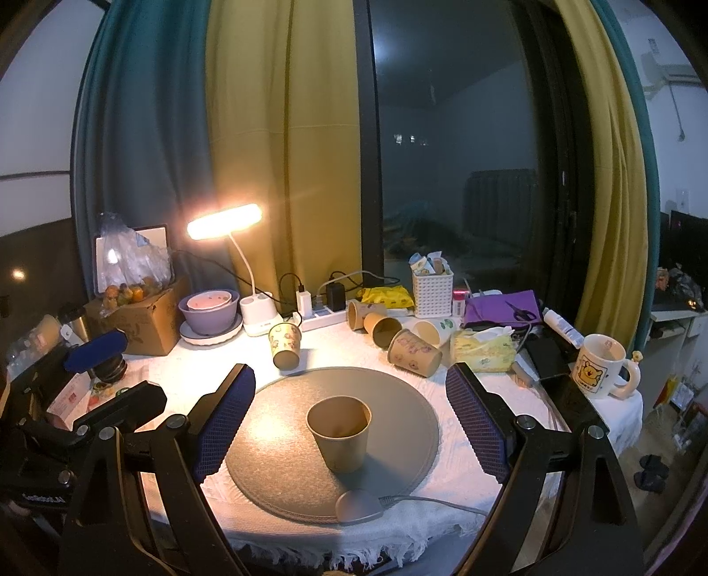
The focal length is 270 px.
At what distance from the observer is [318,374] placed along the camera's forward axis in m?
0.495

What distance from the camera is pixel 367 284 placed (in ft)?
2.554

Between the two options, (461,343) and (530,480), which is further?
(461,343)

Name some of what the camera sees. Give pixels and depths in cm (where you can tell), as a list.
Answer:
- tissue pack (482, 350): 44.2 cm
- lit desk lamp (224, 221): 49.0 cm
- mug (602, 366)
- cardboard box (142, 319): 48.3 cm
- purple bowl (208, 315): 58.1 cm
- white basket (432, 290): 66.7 cm

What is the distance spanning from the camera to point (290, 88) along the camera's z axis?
510mm

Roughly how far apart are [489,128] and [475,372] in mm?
864

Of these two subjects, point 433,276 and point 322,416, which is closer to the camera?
point 322,416

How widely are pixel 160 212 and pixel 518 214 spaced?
1271mm

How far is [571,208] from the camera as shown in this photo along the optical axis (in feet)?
2.558

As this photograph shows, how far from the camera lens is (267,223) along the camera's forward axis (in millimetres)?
625

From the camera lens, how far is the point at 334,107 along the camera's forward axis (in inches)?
20.93

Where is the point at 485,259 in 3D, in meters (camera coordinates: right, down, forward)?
(0.508, -0.116, 0.935)

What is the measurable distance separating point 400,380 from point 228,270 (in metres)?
0.509

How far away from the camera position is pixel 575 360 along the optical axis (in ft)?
1.296

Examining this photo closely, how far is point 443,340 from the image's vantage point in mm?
517

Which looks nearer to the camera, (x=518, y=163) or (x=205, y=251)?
(x=205, y=251)

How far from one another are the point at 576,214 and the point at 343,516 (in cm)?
118.3

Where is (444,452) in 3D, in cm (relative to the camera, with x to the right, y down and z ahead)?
(12.6, 21.7, 30.3)
